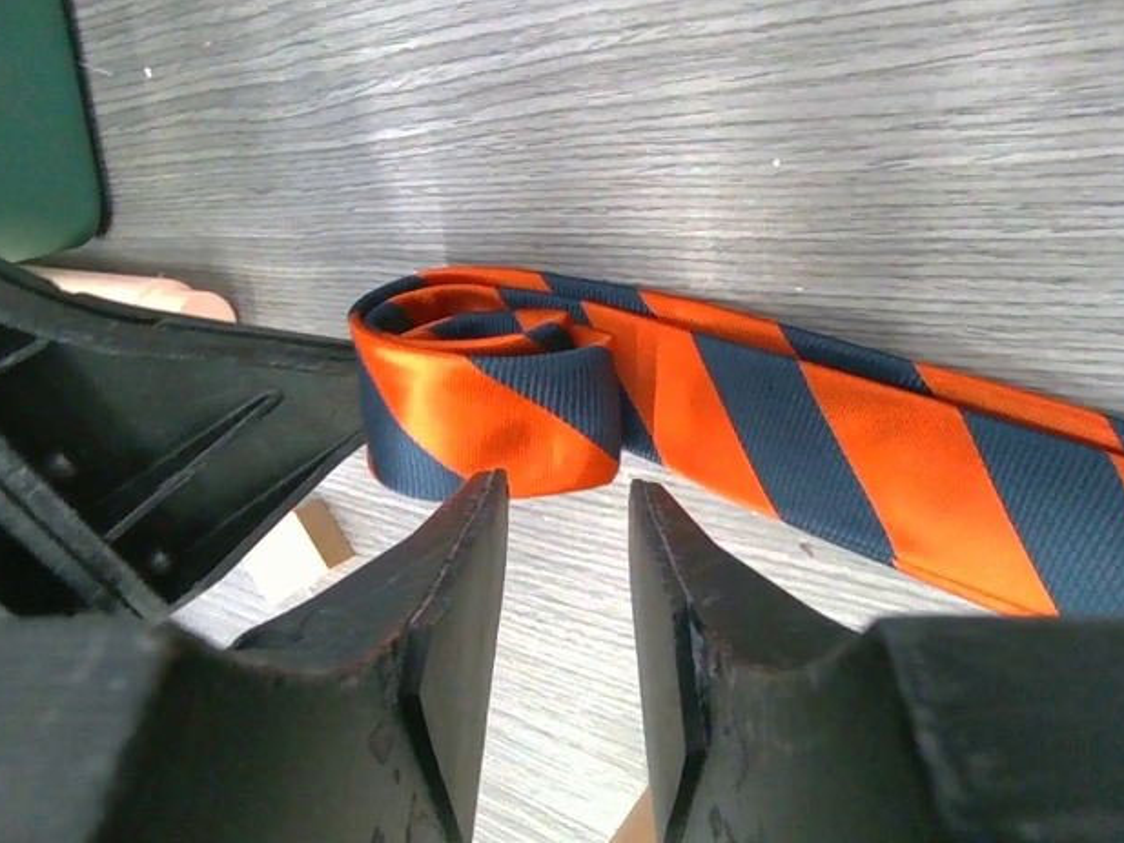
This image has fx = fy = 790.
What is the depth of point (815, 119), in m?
0.15
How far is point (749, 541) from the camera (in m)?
0.19
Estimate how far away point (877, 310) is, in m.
0.16
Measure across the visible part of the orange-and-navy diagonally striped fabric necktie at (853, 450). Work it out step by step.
Actual span ≈ 4.1 cm
Endpoints: (835, 543), (873, 350)
Span in the image = √((873 − 835)² + (543 − 350)²) = 197 px
